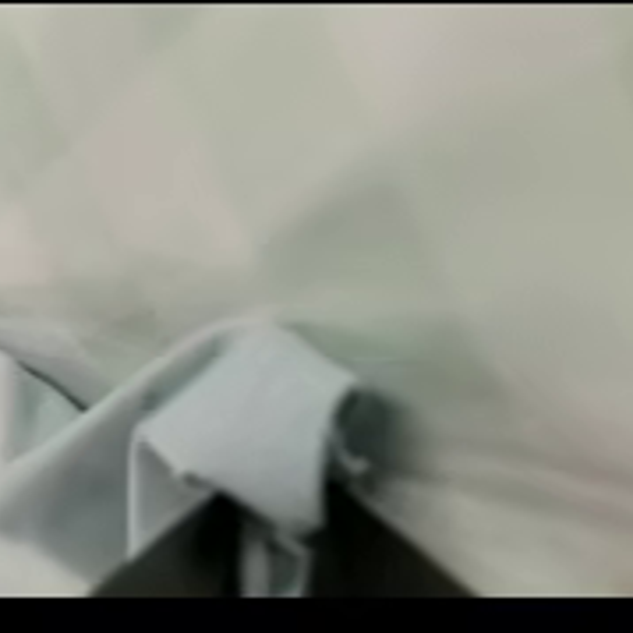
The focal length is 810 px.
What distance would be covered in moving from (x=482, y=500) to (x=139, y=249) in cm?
9.1

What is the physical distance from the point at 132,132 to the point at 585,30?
94 mm

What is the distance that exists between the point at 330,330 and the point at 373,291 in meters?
0.01

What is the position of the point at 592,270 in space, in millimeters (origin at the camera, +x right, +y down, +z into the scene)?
(40, -7, 119)

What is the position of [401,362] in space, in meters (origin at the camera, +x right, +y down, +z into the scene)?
(0.015, 0.008, 0.147)

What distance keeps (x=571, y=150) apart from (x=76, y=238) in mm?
123

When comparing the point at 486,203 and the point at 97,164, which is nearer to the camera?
the point at 486,203

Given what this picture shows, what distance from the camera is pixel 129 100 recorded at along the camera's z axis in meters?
0.16

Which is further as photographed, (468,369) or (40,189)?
(40,189)

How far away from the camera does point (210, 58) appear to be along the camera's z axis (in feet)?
0.49

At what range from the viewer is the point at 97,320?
0.20 meters

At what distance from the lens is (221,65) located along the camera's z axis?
147 mm

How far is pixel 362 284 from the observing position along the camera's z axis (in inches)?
5.79

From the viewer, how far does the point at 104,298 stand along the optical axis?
0.20 m

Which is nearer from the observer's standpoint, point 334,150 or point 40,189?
point 334,150

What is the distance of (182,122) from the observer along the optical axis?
0.16 m

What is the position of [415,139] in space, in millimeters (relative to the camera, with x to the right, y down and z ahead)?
(15, -28, 129)

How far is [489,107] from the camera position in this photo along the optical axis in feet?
0.39

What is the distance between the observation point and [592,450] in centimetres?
13.3

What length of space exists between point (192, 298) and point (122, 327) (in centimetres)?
3.0

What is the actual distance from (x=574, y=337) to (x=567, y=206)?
2.1 centimetres
